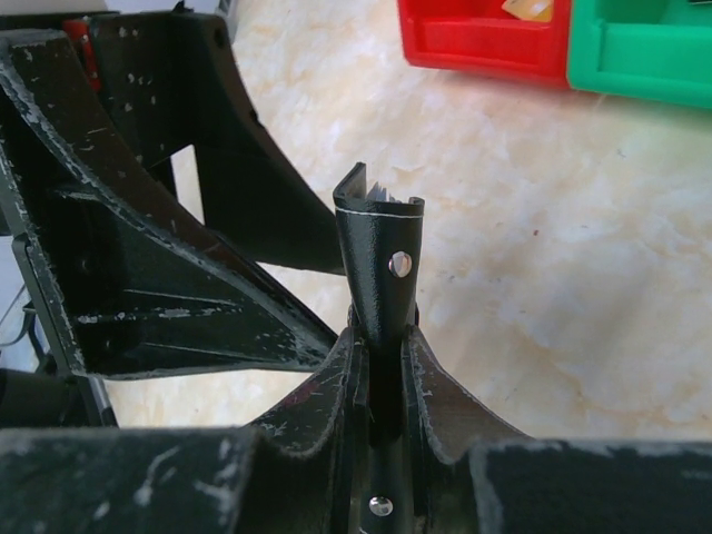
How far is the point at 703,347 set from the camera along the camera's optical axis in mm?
176

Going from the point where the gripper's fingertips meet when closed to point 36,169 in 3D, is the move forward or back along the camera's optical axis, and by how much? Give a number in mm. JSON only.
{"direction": "back", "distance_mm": 18}

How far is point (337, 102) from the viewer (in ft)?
1.283

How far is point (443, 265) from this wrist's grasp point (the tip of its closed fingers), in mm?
130

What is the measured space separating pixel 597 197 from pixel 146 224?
7.75 inches

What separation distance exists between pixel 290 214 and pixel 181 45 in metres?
0.075

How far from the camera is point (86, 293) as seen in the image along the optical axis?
0.153m

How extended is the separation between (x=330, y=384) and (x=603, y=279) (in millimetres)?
164

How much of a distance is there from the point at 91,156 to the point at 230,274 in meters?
0.047

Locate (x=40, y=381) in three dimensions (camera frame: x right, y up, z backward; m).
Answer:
(-0.288, -0.105, -0.464)

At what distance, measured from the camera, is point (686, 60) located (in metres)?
0.178

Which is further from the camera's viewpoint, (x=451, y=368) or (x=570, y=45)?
(x=451, y=368)

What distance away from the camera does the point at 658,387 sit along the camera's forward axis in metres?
0.181

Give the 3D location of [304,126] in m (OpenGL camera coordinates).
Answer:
(-0.042, 0.118, -0.410)

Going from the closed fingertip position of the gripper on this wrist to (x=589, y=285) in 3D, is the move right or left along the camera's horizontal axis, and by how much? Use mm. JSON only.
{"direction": "right", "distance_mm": 98}

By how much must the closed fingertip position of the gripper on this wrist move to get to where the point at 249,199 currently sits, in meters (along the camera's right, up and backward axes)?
(-0.054, 0.050, -0.061)

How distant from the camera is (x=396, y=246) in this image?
4.71 inches

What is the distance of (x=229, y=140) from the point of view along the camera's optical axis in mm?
198

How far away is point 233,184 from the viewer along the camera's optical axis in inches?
8.19

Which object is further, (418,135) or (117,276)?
(418,135)

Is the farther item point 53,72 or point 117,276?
point 117,276

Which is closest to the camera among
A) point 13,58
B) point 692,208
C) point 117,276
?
point 13,58

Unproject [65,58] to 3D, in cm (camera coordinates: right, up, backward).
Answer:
(-7.2, 5.2, -12.5)

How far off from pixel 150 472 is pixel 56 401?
51.1cm

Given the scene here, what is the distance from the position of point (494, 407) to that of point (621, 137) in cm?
14.7

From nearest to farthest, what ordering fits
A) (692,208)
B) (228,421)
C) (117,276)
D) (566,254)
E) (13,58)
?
1. (13,58)
2. (117,276)
3. (692,208)
4. (566,254)
5. (228,421)

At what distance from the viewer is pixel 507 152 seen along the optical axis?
0.877ft
